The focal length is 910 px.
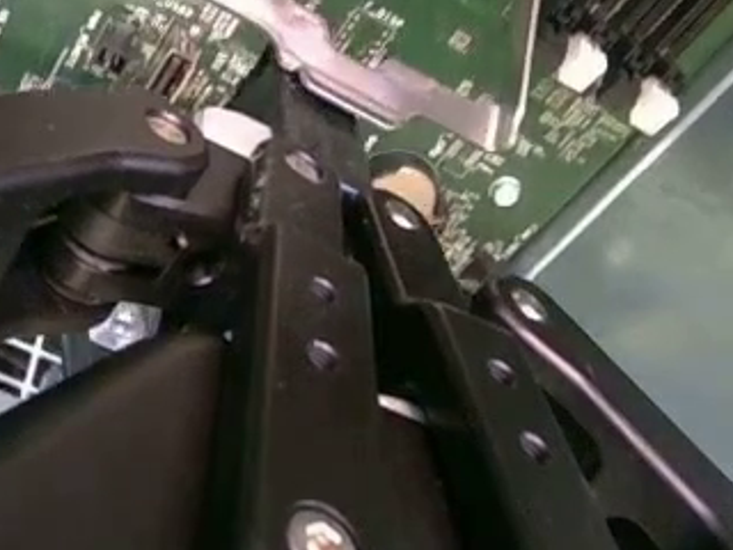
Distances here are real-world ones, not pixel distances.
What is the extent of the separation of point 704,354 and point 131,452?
226 millimetres

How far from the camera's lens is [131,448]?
0.236 feet

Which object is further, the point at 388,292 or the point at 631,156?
the point at 631,156

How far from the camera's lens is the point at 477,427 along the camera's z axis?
3.52 inches

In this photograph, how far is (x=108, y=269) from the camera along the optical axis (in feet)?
0.35

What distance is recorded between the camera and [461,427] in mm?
91

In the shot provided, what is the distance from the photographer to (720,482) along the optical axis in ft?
0.36

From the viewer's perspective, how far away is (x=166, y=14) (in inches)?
7.51

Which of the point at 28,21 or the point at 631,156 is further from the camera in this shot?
the point at 631,156

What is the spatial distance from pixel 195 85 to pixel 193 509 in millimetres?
149

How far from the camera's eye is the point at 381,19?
0.20 metres

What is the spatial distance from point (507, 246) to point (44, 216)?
0.16 metres

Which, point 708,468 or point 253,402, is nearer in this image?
point 253,402

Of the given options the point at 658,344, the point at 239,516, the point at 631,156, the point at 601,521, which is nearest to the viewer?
the point at 239,516

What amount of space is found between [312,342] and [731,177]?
16.4 cm

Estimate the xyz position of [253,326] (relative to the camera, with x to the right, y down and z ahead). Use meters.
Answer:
(-0.011, 0.005, 0.085)

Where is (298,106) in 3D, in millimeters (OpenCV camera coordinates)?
(-11, -27, 145)

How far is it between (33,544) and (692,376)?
0.799ft

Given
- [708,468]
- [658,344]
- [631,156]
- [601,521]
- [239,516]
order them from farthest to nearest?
[658,344] > [631,156] > [708,468] > [601,521] > [239,516]

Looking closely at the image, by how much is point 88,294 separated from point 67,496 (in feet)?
0.15

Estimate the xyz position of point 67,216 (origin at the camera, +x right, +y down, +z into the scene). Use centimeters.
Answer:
(-3.5, -0.7, 10.3)

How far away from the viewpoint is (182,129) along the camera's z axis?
0.11 metres

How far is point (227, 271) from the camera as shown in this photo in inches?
4.08
